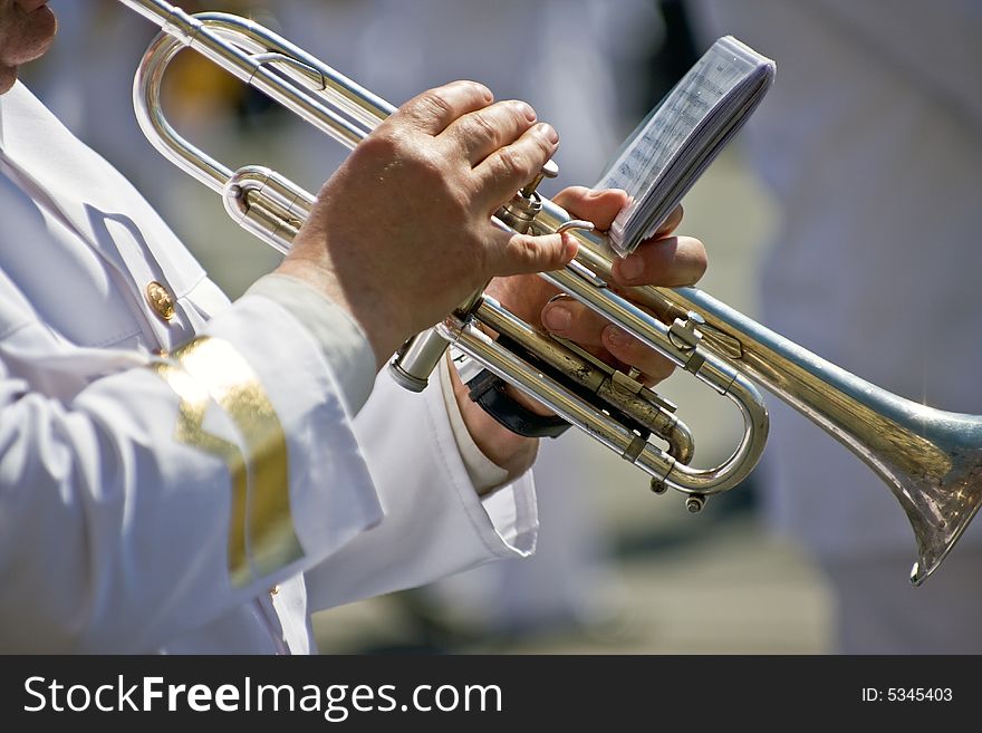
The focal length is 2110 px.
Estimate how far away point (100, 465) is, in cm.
85.0
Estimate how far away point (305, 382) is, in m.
0.88
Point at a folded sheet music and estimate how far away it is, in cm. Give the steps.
Position in the image: (685, 136)
Opposite edges: (612, 243), (750, 49)
Size in pixels = sqrt((750 - 612)^2 + (243 - 49)^2) = 238 px
Physical size: about 11.5 cm
Depth = focal length * physical size / size in pixels = 2110 * 11.5 / 238 = 102.0 cm
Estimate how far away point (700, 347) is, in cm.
107.2
